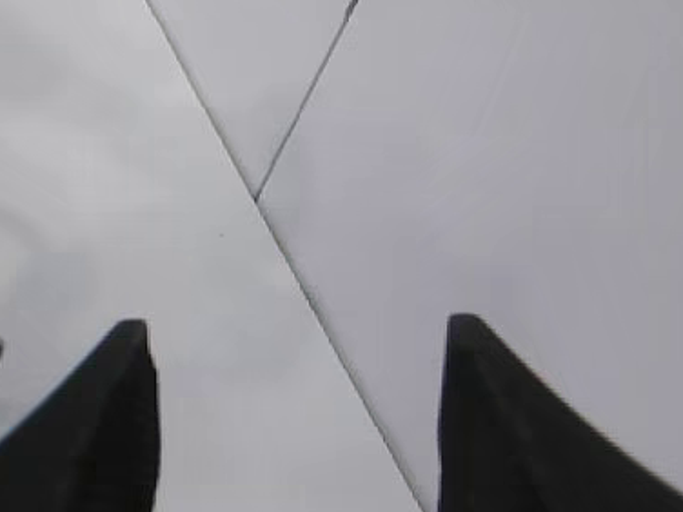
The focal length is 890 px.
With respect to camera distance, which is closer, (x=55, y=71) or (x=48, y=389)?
(x=48, y=389)

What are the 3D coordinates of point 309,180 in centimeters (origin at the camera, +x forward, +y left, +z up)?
(57.6, 2.1, 4.9)

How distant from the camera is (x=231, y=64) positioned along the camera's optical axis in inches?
25.04

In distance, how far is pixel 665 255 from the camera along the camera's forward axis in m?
0.38

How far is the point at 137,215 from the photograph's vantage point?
57.8 centimetres

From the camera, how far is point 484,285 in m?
0.47

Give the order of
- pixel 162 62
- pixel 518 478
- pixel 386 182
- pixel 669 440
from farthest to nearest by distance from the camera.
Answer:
pixel 162 62, pixel 386 182, pixel 669 440, pixel 518 478

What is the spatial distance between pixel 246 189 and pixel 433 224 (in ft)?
0.62

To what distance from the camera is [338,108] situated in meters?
0.54

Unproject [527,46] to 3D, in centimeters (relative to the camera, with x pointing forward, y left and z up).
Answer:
(42.6, -8.9, 10.1)

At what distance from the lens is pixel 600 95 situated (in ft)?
1.31

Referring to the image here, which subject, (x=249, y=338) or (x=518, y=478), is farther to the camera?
(x=249, y=338)

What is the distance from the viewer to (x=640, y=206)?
15.35 inches

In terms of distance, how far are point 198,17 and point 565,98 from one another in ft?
1.14

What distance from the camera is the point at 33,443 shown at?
86 millimetres

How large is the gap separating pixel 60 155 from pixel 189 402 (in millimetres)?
197

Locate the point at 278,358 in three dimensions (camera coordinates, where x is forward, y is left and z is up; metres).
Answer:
(0.549, 0.038, -0.062)

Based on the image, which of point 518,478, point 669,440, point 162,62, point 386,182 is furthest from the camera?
point 162,62

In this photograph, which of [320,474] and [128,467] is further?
[320,474]

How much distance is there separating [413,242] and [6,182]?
25.7 cm

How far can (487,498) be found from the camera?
9.6cm

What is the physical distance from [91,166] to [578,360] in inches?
13.35
